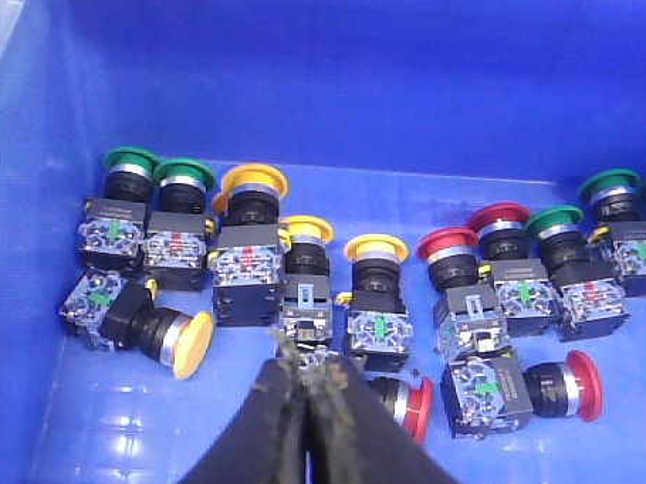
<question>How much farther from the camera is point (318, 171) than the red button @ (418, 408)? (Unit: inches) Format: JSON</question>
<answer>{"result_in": 4.4}</answer>
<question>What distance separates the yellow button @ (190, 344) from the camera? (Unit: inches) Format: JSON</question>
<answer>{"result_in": 14.4}</answer>
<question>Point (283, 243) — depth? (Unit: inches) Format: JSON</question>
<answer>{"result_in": 15.0}</answer>
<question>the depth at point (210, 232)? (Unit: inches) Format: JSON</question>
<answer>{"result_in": 16.2}</answer>
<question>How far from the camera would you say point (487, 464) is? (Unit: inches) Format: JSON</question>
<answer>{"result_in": 14.7}</answer>
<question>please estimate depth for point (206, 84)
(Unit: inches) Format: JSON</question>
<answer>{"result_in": 16.2}</answer>
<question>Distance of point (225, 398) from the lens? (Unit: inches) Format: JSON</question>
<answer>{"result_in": 15.0}</answer>
